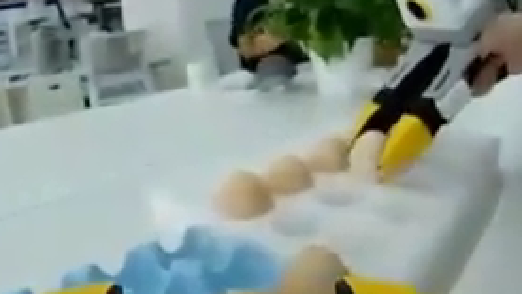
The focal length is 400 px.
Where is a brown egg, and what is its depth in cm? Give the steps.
Pixel: (240, 200)
Edges: (226, 215), (261, 181)
Span in the image = √((261 - 226)² + (215 - 181)²) = 49 px
Actual span ≈ 3.8 cm
Depth = focal length × actual span / span in the image = 400 × 3.8 / 49 = 31.0 cm
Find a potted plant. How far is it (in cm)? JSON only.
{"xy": [338, 12], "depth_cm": 75.9}
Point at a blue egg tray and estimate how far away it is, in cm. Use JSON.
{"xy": [174, 287], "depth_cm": 20.6}
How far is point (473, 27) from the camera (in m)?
0.290
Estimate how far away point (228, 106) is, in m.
0.900
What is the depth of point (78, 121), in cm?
90.7
